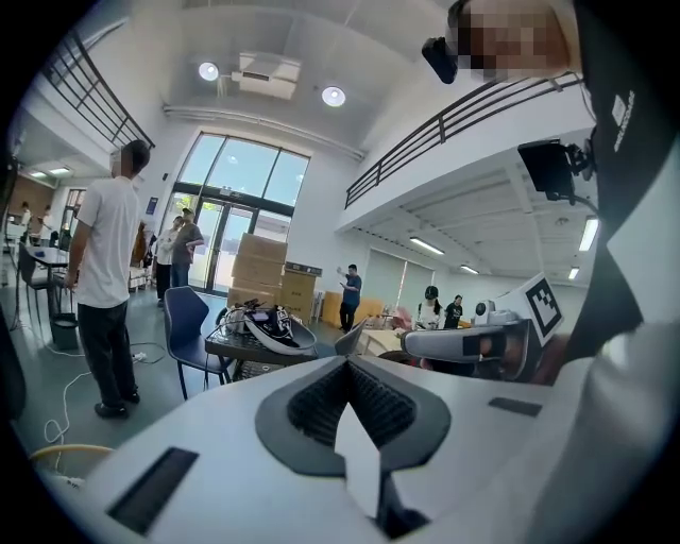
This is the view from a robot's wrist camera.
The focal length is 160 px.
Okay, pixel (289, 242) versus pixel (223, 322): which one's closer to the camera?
Pixel (223, 322)
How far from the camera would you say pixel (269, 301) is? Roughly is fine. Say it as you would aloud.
Two hundred twenty-six centimetres
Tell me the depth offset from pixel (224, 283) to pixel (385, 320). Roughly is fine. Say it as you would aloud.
Eighty-nine centimetres
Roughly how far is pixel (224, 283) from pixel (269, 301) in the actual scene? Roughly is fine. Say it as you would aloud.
Two hundred twenty-eight centimetres
